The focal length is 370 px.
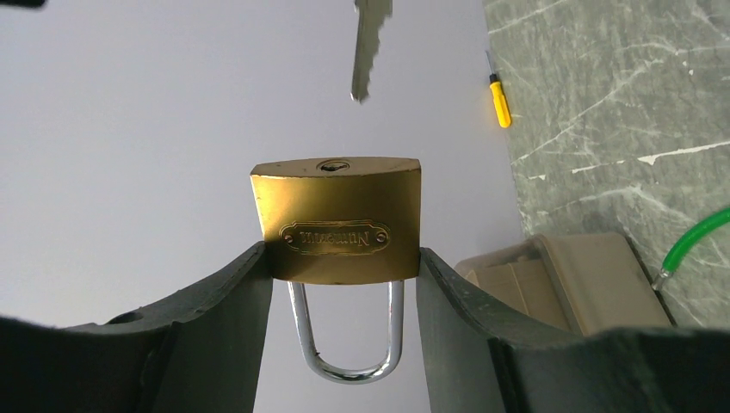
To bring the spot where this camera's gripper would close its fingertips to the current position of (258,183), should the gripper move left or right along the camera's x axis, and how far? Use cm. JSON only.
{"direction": "left", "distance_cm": 2.9}

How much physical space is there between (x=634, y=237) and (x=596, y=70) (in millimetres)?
204

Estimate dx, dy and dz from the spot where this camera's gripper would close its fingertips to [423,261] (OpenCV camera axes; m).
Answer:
(0.026, 0.001, -0.024)

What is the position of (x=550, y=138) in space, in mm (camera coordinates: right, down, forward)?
(279, -105, 553)

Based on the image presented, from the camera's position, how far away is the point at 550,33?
51.2 centimetres

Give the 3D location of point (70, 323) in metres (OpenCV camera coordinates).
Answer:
(-0.463, 0.182, 0.579)

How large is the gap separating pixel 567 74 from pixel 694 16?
0.553 feet

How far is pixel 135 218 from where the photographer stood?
59.7cm

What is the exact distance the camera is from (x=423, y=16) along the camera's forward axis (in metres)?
0.669

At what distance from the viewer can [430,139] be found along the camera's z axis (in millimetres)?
670

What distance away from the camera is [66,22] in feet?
1.924

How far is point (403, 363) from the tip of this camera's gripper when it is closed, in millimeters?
577

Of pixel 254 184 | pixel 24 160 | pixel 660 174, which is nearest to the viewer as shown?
pixel 254 184

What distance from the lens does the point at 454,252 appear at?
67.2 centimetres

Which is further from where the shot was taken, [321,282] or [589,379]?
[321,282]

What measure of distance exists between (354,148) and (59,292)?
0.527 meters

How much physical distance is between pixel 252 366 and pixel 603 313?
15.76 inches

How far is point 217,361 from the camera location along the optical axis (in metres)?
0.083

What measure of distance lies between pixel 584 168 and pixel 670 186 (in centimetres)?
12.2

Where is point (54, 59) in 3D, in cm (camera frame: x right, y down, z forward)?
(-49.0, -23.6, 58.2)

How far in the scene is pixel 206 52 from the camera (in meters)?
0.618

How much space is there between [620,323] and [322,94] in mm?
537

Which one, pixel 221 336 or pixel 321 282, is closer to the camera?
pixel 221 336

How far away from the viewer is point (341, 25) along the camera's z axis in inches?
25.70

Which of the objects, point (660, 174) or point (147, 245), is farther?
point (147, 245)

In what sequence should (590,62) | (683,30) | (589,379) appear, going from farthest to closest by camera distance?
(590,62)
(683,30)
(589,379)

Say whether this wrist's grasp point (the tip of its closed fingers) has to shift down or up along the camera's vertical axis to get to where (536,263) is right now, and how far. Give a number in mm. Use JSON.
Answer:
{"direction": "down", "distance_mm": 45}
